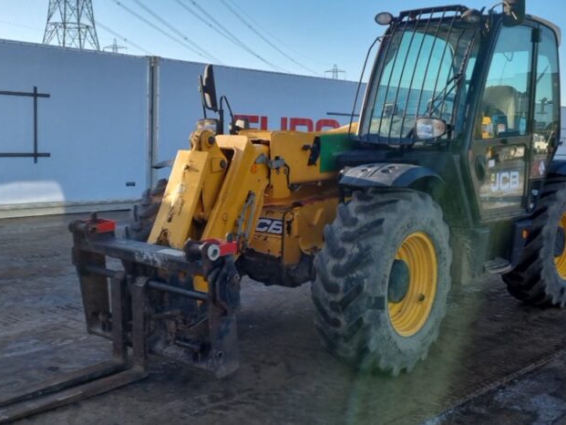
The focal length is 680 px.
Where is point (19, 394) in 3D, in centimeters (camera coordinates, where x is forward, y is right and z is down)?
(386, -151, 104)

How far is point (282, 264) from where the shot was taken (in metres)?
4.95

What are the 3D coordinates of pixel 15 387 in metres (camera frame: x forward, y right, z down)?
(4.14, -1.65, 1.07)

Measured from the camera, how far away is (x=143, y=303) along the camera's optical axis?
4.02 m

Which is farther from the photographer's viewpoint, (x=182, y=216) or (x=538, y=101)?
(x=538, y=101)

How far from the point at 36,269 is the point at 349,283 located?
4.66 metres

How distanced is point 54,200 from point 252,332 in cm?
739

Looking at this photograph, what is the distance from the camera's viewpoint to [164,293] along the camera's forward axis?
4111mm

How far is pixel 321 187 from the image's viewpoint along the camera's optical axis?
17.7ft

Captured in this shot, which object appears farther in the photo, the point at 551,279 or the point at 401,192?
the point at 551,279

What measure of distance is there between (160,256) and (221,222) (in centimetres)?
63

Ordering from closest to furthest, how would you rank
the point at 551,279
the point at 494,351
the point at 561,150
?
the point at 494,351 < the point at 551,279 < the point at 561,150

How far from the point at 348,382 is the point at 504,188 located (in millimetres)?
2213

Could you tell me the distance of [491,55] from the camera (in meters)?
5.20

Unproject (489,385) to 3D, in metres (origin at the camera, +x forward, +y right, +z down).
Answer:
(4.47, 1.33, 1.12)

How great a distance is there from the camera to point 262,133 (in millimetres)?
5022

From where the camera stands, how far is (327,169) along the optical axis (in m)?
5.31

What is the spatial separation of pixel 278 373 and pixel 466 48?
9.22 ft

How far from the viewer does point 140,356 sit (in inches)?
160

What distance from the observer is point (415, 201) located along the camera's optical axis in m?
4.48

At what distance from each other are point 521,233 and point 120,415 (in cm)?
362

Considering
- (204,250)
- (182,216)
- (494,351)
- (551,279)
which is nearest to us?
(204,250)

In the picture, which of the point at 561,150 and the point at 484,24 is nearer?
the point at 484,24
